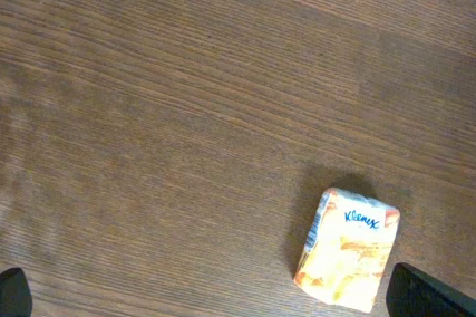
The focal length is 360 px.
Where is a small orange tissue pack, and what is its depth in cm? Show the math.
Position in the image: (352, 231)
Edges: (329, 304), (364, 198)
Size in the image = √((364 - 329)² + (304 - 198)²) = 112 px
Physical size ≈ 7.8 cm
Depth = focal length · physical size / size in the image = 360 · 7.8 / 112 = 25.1 cm
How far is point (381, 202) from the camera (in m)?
0.26
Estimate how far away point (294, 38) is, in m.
0.28
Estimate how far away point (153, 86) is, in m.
0.27
